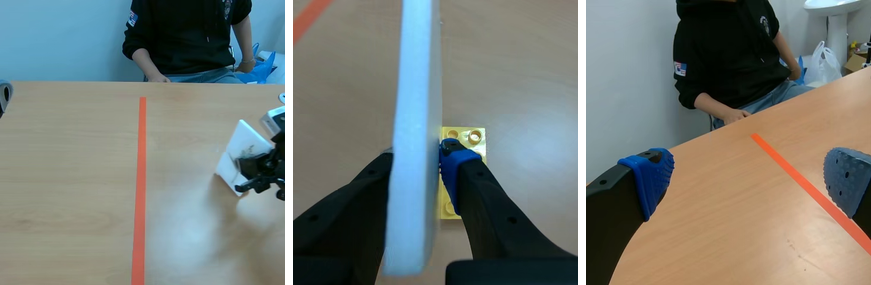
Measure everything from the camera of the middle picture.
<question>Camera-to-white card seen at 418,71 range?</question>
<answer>93 millimetres.</answer>
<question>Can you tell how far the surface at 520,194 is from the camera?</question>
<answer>173 millimetres.</answer>
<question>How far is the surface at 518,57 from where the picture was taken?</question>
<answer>212 millimetres.</answer>
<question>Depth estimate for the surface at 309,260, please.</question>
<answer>50 millimetres.</answer>
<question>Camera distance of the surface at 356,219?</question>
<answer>78 millimetres.</answer>
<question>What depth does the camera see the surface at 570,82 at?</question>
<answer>199 millimetres.</answer>
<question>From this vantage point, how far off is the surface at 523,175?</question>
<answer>177 millimetres.</answer>
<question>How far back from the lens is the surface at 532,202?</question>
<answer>170 millimetres.</answer>
